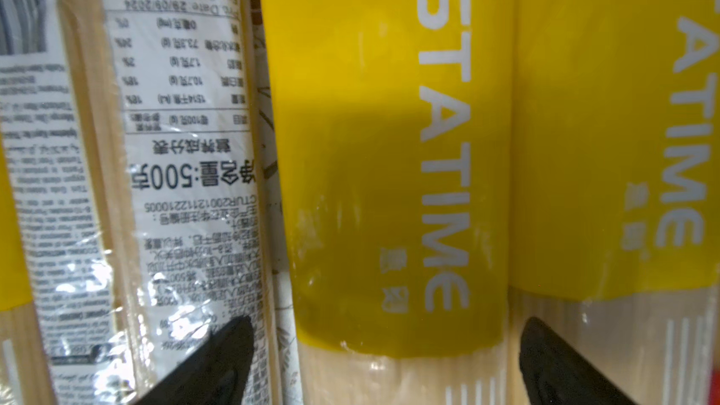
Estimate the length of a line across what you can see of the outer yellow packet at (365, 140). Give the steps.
True size ≈ 7.6 cm
Edges: (277, 140), (509, 140)
Apparent size = 509 − 277 = 232 px
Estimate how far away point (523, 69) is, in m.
0.10
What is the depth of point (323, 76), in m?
0.09
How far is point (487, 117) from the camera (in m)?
0.09
